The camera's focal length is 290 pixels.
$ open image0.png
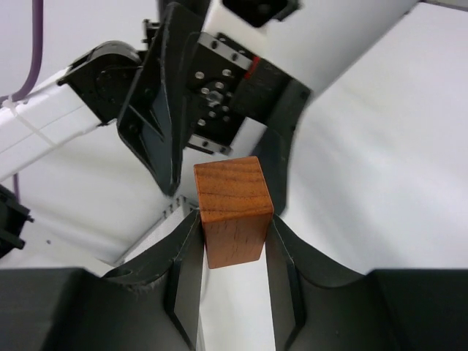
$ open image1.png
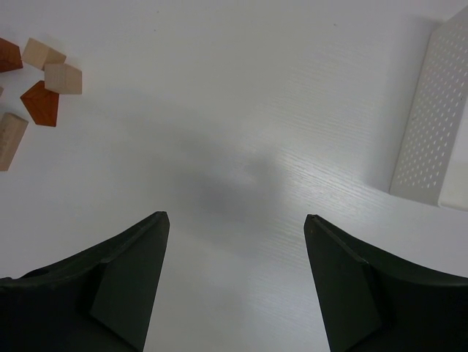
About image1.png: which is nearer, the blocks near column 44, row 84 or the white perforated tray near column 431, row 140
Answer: The white perforated tray
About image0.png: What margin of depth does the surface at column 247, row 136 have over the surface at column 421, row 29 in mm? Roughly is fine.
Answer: About 193 mm
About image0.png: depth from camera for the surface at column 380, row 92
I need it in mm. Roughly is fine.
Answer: About 514 mm
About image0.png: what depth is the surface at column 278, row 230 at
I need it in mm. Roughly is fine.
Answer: About 114 mm
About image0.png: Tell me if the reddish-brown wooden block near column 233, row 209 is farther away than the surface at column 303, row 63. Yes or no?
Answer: No
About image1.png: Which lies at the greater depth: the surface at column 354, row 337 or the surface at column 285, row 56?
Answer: The surface at column 285, row 56
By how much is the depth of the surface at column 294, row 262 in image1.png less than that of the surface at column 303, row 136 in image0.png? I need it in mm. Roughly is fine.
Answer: 238 mm
